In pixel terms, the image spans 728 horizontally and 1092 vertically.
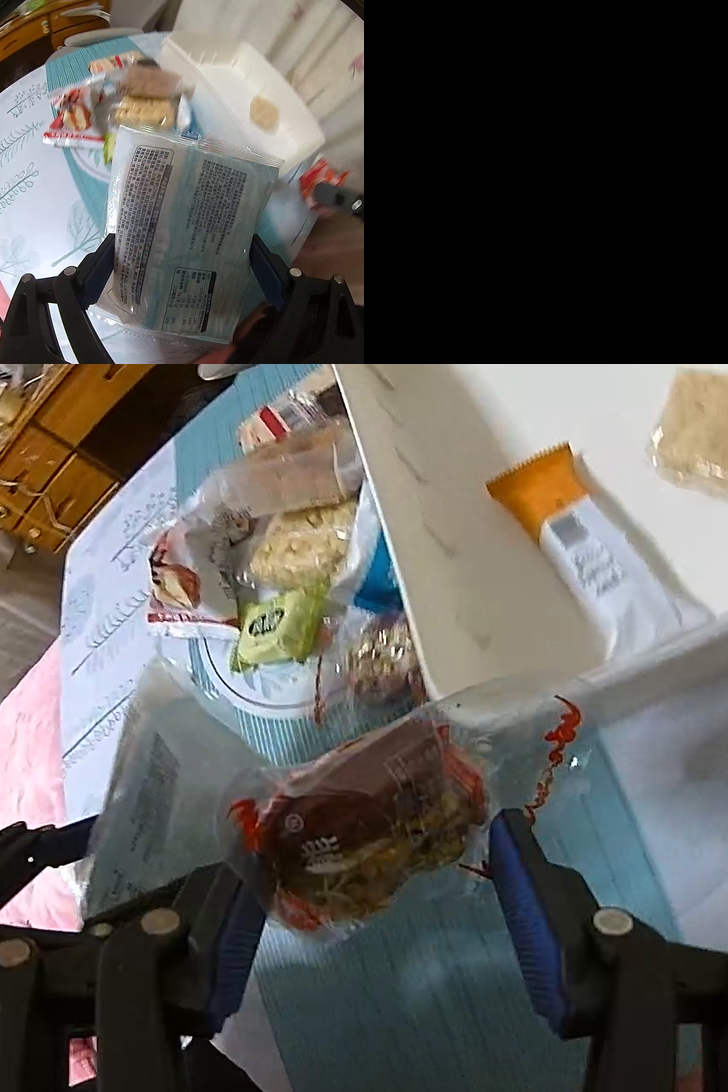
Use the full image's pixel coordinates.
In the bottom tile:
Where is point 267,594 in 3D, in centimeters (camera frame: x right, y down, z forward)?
(-6.7, -9.1, 34.7)

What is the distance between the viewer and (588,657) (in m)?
0.227

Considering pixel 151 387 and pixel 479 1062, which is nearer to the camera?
pixel 479 1062

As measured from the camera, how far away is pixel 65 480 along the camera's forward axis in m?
1.083

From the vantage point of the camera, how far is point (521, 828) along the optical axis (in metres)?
0.107

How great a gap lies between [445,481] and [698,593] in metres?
0.164

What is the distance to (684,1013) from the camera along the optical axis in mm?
64

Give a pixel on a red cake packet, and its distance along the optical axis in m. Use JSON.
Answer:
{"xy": [176, 594], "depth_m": 0.328}

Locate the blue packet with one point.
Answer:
(154, 807)

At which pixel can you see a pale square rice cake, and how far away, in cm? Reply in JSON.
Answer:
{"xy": [726, 431], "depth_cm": 18.0}

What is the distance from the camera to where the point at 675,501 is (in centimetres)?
21.6

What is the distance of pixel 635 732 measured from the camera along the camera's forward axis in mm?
212

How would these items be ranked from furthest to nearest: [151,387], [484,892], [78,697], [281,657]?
[151,387]
[78,697]
[281,657]
[484,892]

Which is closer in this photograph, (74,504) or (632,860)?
(632,860)

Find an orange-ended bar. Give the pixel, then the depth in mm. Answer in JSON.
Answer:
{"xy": [573, 526], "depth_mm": 223}

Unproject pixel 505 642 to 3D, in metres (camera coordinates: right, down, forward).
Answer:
(0.070, -0.041, 0.249)

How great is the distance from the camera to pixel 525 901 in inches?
3.57

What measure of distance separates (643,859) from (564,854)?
0.036 metres

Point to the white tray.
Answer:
(384, 457)

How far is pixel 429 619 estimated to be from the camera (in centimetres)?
19.6

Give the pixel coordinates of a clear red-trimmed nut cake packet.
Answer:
(376, 842)

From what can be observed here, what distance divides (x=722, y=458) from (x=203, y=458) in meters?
0.445

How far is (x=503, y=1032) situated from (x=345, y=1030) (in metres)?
0.088
